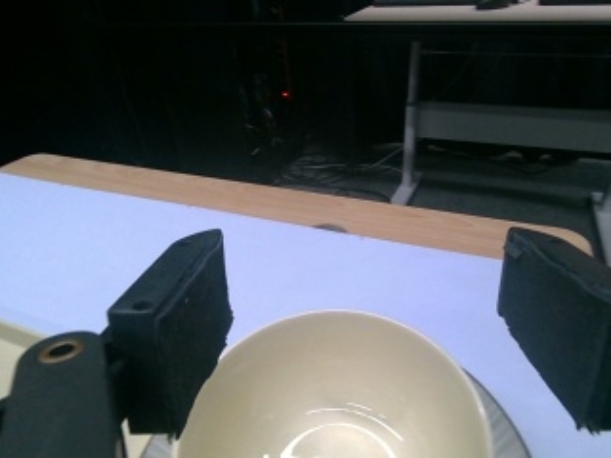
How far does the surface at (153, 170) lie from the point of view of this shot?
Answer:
About 0.598 meters.
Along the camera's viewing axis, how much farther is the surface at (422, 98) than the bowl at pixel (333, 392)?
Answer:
The surface at (422, 98) is 1.418 meters farther back.
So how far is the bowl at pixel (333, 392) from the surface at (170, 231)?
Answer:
Roughly 0.268 meters.
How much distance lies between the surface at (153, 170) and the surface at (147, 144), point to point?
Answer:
Roughly 1.070 meters.
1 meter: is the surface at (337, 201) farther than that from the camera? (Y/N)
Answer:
N
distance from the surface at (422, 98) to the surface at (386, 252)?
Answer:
It comes to 1.439 meters.
